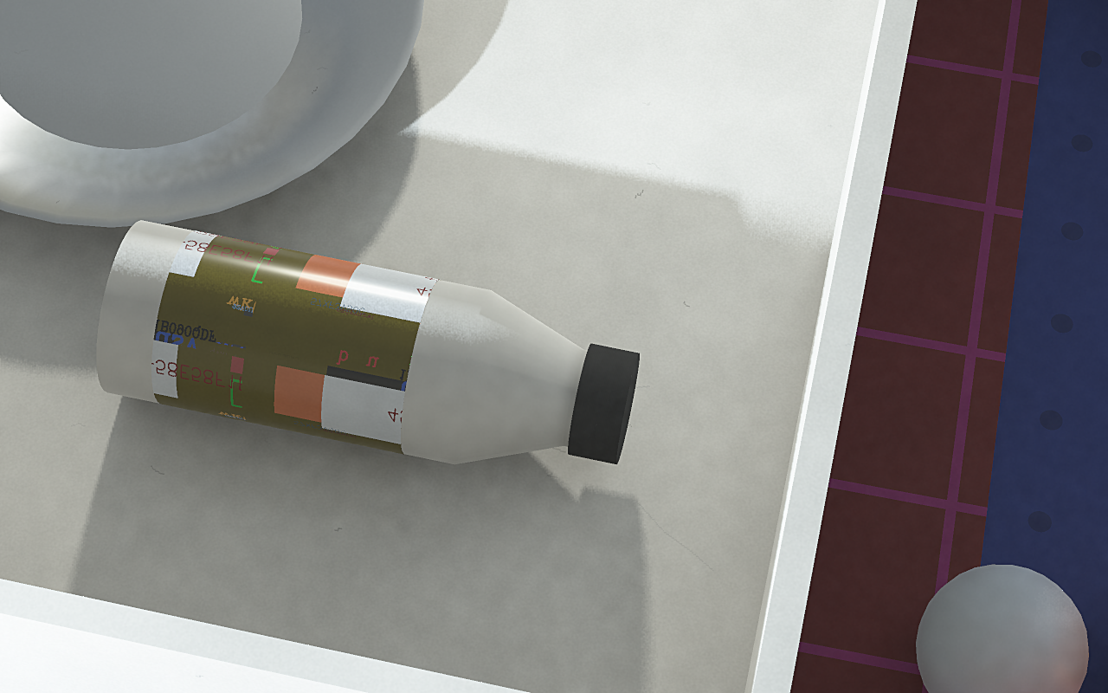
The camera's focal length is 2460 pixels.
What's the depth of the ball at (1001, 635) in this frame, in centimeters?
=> 60 cm
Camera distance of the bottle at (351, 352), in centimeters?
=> 63 cm
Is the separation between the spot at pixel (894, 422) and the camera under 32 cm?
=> No
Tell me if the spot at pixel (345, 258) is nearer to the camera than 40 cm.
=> No
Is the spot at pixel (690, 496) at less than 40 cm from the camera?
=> No
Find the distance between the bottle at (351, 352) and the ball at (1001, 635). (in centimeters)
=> 18 cm
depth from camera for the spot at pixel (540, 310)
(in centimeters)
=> 69 cm
